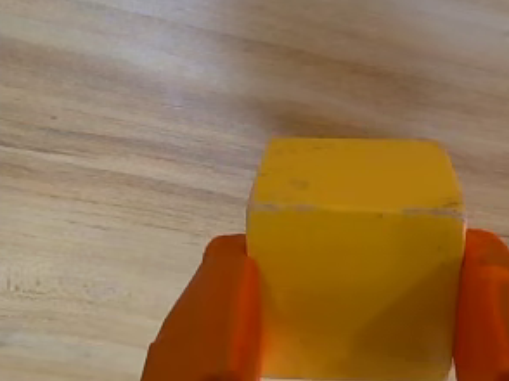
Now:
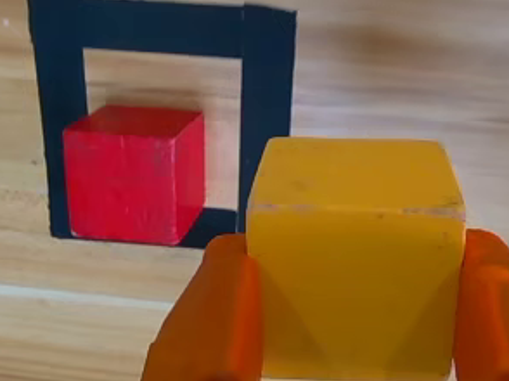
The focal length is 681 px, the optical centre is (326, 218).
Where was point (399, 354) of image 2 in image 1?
moved
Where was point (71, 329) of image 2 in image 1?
out of view
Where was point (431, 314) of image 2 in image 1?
moved
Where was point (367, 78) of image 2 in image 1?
[99, 123]
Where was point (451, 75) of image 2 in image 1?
[214, 133]
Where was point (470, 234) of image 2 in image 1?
on the gripper
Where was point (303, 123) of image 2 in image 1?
[8, 170]
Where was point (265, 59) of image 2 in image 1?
out of view
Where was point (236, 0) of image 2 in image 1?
out of view
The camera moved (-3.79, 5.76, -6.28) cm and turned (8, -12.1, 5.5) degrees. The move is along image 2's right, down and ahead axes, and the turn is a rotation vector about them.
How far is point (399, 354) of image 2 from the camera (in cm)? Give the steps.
In image 1: it moved, so can't triangulate
Depth ≈ 13.7 cm
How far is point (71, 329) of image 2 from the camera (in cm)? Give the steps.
In image 1: out of view, so can't triangulate
Depth ≈ 31.3 cm
